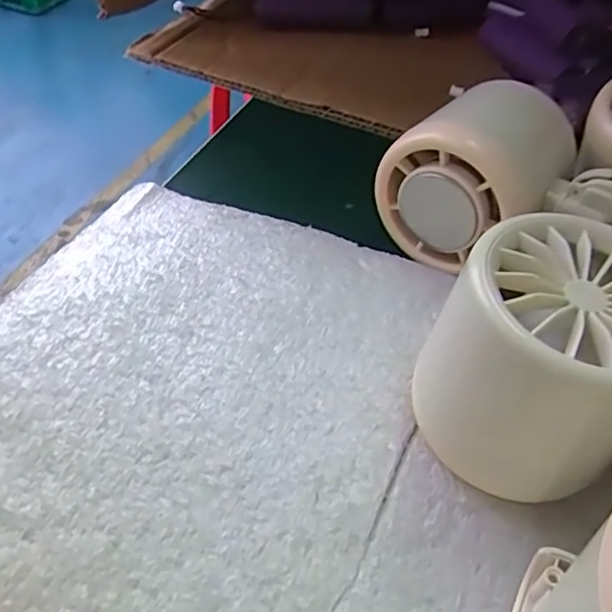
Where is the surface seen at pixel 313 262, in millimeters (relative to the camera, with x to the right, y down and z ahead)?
(3, -15, 219)

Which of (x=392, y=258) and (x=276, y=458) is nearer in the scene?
(x=276, y=458)

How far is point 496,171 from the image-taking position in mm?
202

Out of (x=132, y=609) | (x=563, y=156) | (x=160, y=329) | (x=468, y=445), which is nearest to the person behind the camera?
(x=132, y=609)

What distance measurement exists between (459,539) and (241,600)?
56 mm

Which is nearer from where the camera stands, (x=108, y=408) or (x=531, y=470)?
(x=531, y=470)

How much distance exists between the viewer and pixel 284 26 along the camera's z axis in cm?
36.3

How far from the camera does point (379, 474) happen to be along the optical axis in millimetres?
164

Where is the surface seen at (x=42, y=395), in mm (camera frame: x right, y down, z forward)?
(-75, 25, 175)

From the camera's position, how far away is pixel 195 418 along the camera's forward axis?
0.571ft

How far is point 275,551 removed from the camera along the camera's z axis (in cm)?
15.0

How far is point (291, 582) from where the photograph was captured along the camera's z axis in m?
0.15

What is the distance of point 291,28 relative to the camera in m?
0.36

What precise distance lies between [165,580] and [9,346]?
0.09 metres

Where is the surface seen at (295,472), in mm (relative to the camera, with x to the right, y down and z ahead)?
(-3, 44, 164)

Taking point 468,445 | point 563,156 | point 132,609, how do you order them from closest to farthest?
1. point 132,609
2. point 468,445
3. point 563,156

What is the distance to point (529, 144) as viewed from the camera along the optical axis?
8.28 inches

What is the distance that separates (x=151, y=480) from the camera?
160 millimetres

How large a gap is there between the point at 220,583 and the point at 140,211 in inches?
5.86

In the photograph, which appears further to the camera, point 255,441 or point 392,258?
point 392,258

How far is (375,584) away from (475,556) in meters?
0.03

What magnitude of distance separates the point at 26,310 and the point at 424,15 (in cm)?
31.1

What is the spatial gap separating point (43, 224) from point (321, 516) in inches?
50.39
